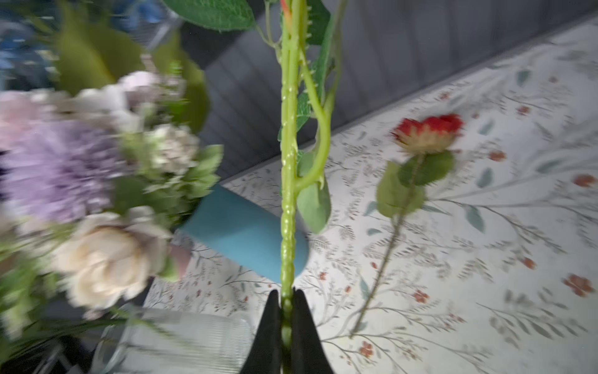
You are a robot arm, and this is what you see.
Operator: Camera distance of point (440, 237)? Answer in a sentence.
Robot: Point (440, 237) has a depth from the camera of 271 mm.
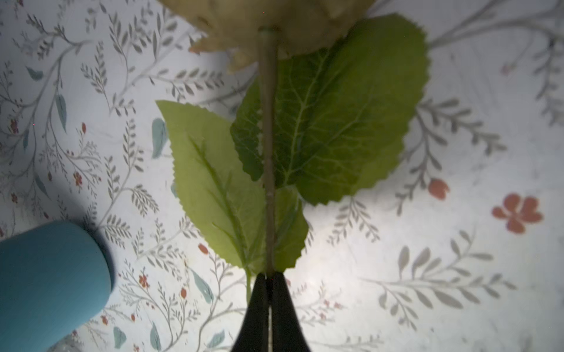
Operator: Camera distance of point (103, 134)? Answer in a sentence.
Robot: Point (103, 134) has a depth from the camera of 171 mm.
